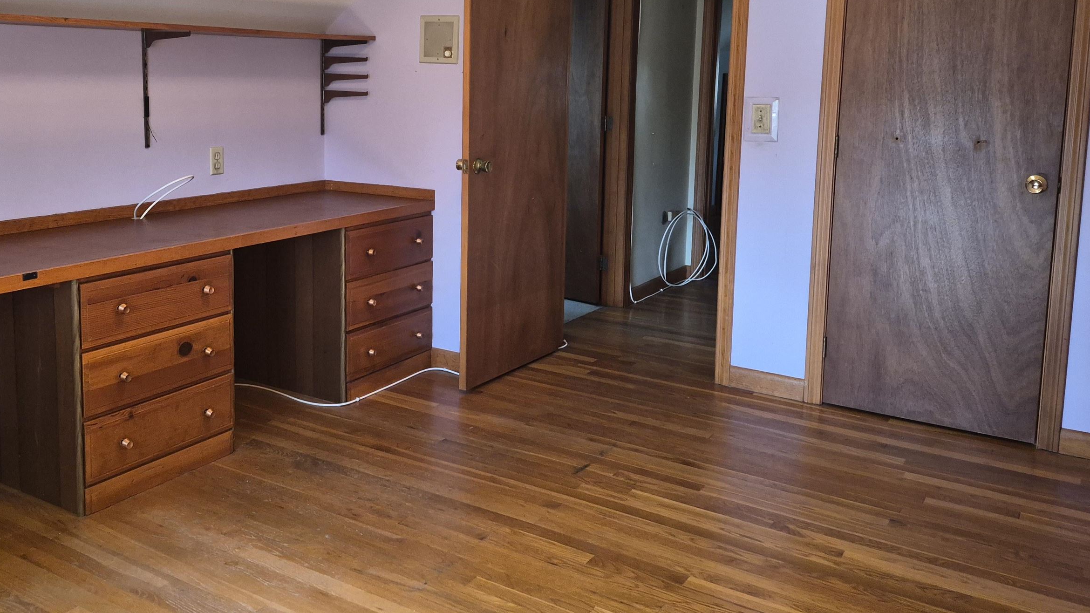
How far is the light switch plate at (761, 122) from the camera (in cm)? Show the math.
Edges: (761, 96), (761, 142)
Real size: about 18.5 cm
Size in the image = 142 - 96 = 46 px
Focal length: about 950 px
Distance from the camera = focal length * real size / size in the image = 950 * 18.5 / 46 = 382.1 cm
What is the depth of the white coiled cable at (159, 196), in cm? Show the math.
Edges: (133, 221), (191, 174)
Real size: about 27.8 cm
Size in the image = sqrt((191 - 133)^2 + (221 - 174)^2) = 75 px
Distance from the camera = focal length * real size / size in the image = 950 * 27.8 / 75 = 352.1 cm
